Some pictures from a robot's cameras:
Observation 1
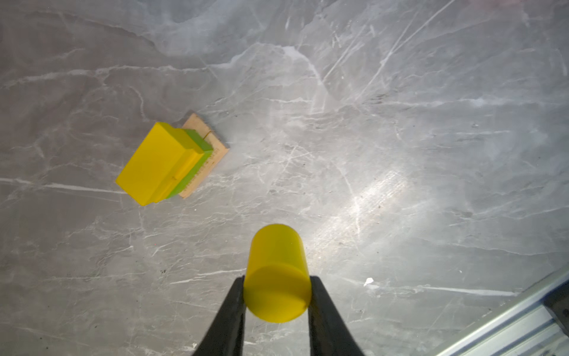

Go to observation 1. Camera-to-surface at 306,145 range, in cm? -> About 22.2 centimetres.
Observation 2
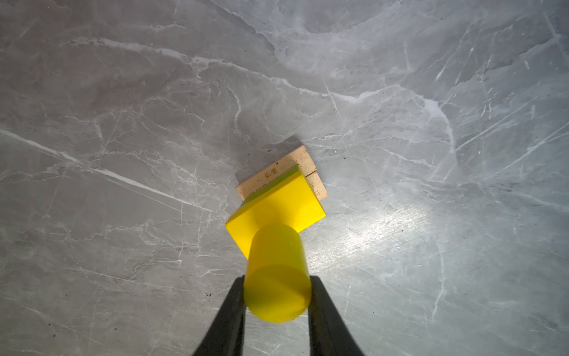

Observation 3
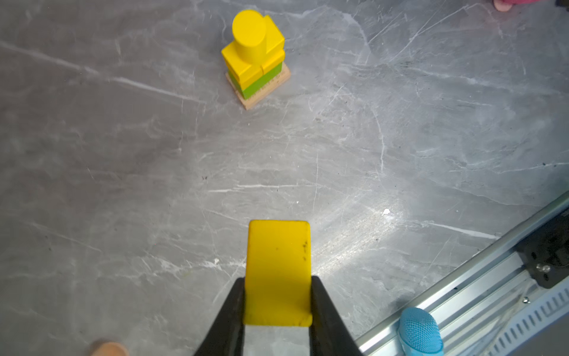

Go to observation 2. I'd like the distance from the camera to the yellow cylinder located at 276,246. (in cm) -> It's roughly 9.2 centimetres from the lens.
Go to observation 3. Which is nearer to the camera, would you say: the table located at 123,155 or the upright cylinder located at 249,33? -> The upright cylinder, it seems.
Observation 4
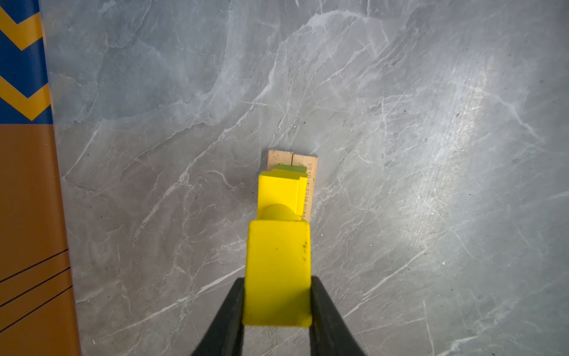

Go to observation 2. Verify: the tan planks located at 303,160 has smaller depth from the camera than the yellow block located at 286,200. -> No
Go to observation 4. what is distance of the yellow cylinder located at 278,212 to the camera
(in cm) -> I'd say 13.0 centimetres.
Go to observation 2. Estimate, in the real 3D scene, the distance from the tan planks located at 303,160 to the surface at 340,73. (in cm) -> Roughly 7.9 centimetres.
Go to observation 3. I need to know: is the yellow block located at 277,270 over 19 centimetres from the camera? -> No
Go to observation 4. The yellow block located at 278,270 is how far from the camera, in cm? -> Roughly 8.6 centimetres from the viewpoint.
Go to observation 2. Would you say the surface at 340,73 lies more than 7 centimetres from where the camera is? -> Yes
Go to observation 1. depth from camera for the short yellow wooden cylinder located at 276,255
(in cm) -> That's 8.6 centimetres.
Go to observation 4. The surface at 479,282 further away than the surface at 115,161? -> No
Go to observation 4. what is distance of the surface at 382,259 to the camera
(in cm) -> About 21.4 centimetres.
